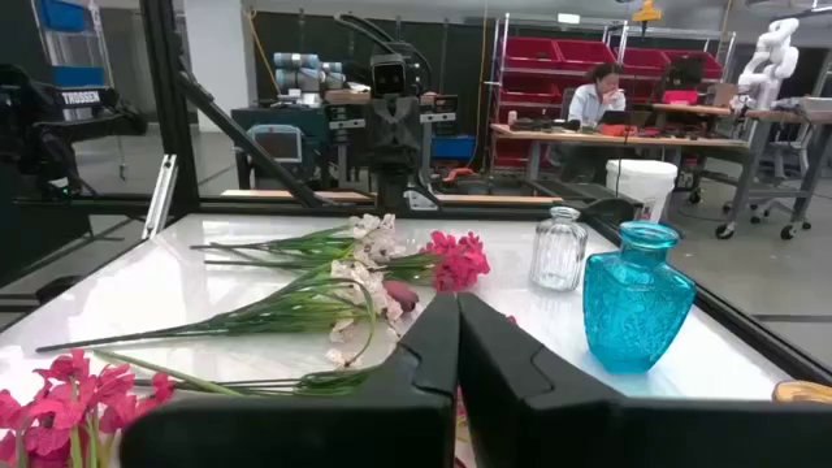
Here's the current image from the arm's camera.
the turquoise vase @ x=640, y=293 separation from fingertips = 27.9 cm.
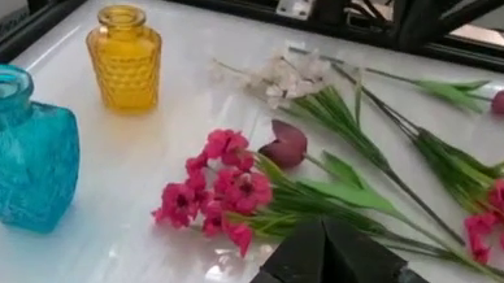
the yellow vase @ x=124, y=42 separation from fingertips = 38.7 cm.
